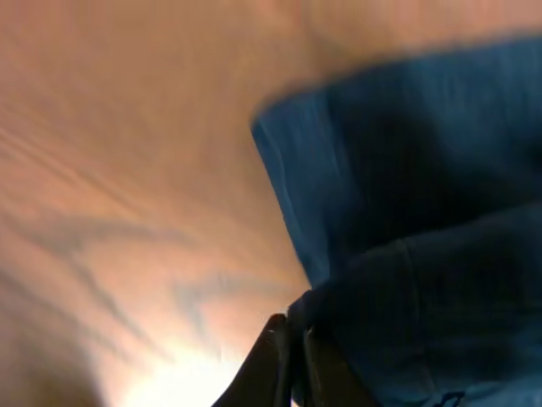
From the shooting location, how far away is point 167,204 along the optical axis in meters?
0.262

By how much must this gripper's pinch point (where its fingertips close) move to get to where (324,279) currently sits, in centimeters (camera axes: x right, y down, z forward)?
(3.2, 1.9, 15.9)

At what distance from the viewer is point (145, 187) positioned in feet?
0.866

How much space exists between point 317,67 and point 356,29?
4.8 centimetres

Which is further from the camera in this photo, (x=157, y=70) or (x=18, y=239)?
(x=157, y=70)

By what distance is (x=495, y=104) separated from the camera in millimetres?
276

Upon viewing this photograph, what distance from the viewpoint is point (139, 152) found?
26.8 cm

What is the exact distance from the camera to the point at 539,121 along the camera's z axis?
273 mm

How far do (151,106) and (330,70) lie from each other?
13.8 centimetres

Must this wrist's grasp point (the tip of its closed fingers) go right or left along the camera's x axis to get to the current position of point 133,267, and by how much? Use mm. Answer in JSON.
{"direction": "left", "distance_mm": 98}

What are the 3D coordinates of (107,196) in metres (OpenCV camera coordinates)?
(-0.113, -0.005, 0.262)

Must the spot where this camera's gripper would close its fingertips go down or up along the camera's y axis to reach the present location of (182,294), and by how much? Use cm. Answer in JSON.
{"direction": "down", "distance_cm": 2.7}

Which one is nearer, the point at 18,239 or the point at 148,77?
the point at 18,239

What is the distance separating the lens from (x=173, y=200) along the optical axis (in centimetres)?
26.3

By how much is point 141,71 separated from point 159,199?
0.323ft

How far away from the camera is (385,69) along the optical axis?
28.5 cm

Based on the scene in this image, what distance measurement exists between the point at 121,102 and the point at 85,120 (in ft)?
0.092

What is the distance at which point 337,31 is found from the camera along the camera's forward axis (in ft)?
0.958

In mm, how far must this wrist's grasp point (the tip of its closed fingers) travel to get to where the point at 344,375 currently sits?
32

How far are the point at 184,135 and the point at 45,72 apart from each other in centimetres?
11.1

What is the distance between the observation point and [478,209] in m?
0.264

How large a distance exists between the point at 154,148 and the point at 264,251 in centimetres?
10.8

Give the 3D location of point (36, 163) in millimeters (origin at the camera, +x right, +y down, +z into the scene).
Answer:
(-162, -28, 264)

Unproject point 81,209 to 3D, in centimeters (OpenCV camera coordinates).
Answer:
(-12.9, 0.4, 26.0)
